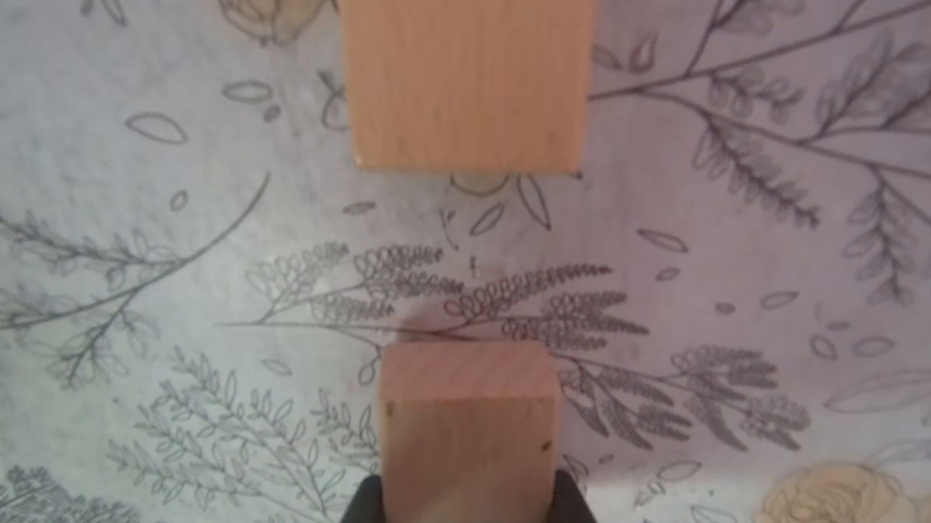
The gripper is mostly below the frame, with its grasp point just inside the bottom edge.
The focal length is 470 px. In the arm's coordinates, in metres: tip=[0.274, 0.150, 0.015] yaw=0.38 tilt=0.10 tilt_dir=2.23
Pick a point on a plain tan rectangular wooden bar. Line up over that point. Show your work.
Plain tan rectangular wooden bar: pixel (469, 426)
Spot straight below the gripper: (466, 507)
Error right in the image ~ 0.000 m
Error up in the image ~ 0.028 m
Image right, in the arm's axes = (cos(yaw), sin(yaw)) = (cos(0.38), sin(0.38)) = (0.929, 0.371)
Image up, in the arm's axes = (-sin(yaw), cos(yaw)) = (-0.371, 0.929)
Move = error right * image right + error up * image up = 0.000 * (0.929, 0.371) + 0.028 * (-0.371, 0.929) = (-0.010, 0.026) m
Target = tip + move = (0.274, 0.150) + (-0.010, 0.026) = (0.264, 0.176) m
Length of the move = sqrt((-0.010)**2 + 0.026**2) = 0.028 m
Lined up to begin with (within 0.02 m)? 0.028 >= 0.02, so no
